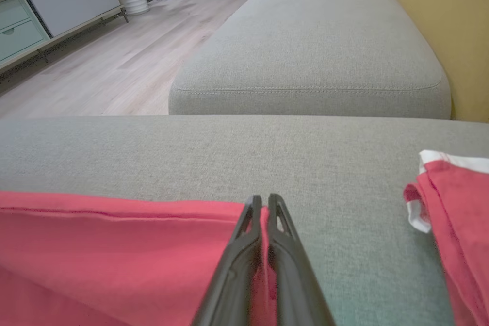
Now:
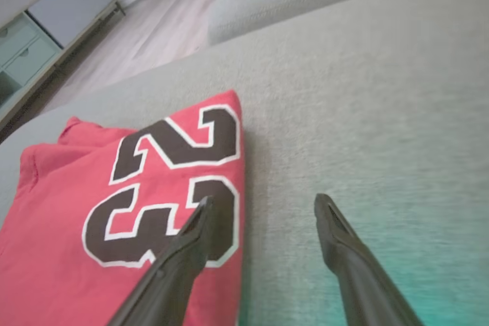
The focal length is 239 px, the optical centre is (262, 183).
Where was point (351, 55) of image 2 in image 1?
[224, 196]
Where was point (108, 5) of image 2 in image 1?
[113, 8]
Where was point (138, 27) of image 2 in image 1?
[135, 38]
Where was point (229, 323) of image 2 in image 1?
out of view
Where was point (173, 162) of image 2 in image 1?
moved
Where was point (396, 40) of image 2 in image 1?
[261, 194]
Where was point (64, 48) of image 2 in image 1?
[53, 37]
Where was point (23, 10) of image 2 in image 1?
out of view
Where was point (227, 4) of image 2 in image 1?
[192, 71]
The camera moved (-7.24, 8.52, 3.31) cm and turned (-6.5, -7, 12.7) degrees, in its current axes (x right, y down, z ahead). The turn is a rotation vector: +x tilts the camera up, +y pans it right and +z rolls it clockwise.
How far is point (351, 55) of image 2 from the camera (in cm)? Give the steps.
In image 1: (224, 196)
Lens distortion: small
With the camera's turn undone = (224, 196) rotated by (6.5, 7, -12.7) degrees = (254, 174)
Shift in y = 174 - 55 = 119 px
Pixels from centre = 174 - 183 = -9 px
Depth = (focal length × move down - pixels from centre × move ahead) / shift = (239 × 8.52 - (-9) × 3.31) / 119 = (2036.28 - (-29.79)) / 119 = 2066.07 / 119 = 17.4 cm
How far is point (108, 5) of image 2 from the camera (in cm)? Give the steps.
In image 1: (113, 8)
Lens distortion: too large to triangulate
Depth ≈ 221.1 cm
